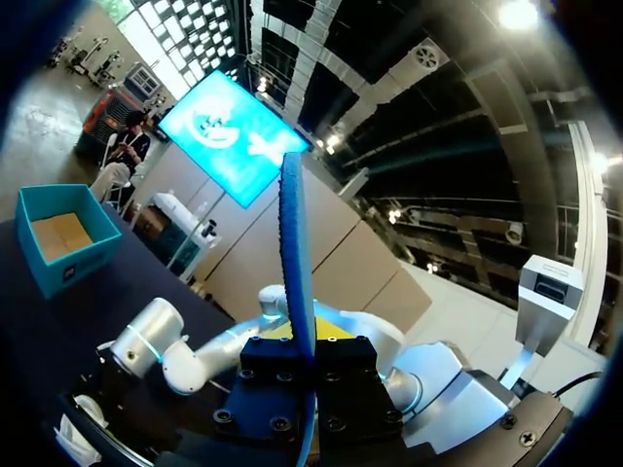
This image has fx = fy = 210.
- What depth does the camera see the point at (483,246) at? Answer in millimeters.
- It's about 4401 millimeters away.
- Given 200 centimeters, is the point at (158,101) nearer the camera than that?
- Nope
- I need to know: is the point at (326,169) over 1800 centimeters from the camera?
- Nope
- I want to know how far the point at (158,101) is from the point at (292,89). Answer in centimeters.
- About 448.5 centimeters, straight-line.
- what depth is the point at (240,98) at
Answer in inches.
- It's 46.7 inches away.
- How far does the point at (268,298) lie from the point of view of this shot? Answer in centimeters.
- Estimated at 60.5 centimeters.
